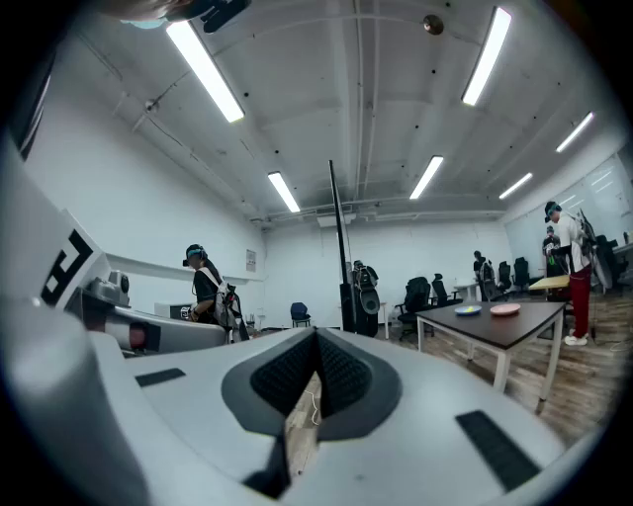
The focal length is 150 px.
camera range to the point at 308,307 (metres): 4.10
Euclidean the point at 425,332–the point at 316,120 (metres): 4.46
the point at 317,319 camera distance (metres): 3.99
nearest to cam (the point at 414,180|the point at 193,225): point at 193,225
